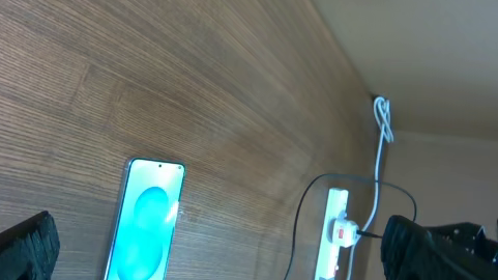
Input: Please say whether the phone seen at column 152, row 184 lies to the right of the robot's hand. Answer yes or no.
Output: No.
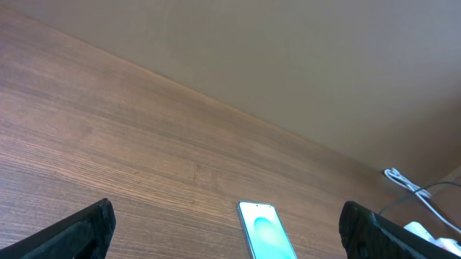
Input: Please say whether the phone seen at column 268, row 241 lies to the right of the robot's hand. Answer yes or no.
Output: Yes.
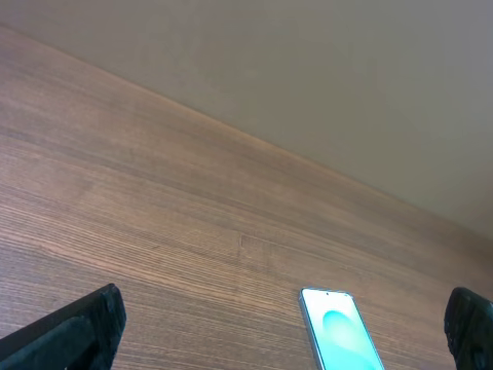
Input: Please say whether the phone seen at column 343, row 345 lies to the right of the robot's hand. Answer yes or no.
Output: Yes.
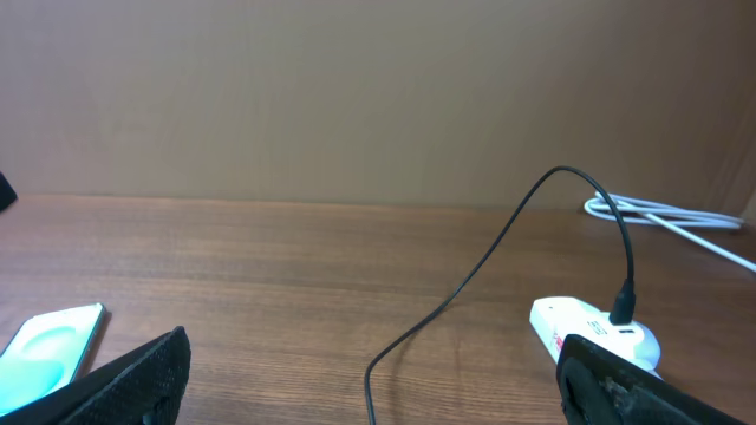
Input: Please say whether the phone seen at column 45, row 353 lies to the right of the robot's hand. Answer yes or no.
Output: No.
